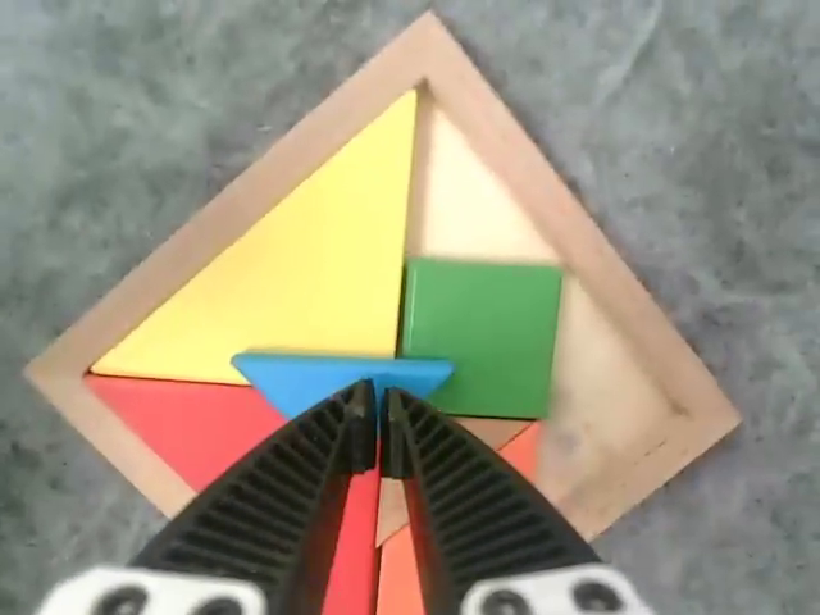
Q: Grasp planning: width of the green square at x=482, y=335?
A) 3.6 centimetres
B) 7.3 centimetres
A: A)
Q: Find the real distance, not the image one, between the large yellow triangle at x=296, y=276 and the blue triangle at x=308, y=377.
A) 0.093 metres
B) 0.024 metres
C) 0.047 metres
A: B)
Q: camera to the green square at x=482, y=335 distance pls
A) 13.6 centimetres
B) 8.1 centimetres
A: A)
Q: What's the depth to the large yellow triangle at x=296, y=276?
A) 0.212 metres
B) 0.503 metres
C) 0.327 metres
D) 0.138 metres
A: D)
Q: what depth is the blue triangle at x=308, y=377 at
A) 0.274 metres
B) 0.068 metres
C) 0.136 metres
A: C)
